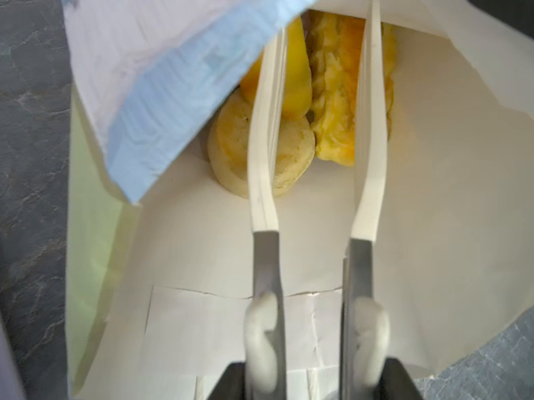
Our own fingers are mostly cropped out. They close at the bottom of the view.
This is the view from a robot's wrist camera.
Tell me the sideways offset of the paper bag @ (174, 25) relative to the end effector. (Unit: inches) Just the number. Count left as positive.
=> +1.0
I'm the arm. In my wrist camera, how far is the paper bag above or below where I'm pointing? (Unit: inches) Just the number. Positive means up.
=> +3.3
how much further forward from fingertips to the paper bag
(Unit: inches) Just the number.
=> 0.7
